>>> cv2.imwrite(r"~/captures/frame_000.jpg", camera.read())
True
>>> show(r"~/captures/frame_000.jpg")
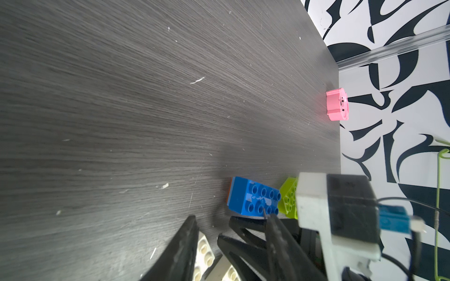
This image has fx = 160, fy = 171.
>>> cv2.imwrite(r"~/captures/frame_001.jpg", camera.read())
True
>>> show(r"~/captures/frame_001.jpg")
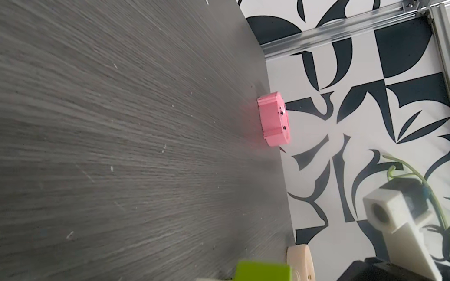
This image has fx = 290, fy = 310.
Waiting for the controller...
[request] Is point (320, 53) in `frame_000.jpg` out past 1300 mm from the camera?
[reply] no
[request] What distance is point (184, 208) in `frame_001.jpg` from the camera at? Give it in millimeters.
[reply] about 238 mm
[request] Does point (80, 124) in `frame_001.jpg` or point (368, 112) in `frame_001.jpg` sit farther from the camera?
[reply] point (368, 112) in `frame_001.jpg`
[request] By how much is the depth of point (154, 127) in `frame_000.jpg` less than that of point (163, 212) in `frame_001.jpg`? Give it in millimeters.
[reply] 59 mm
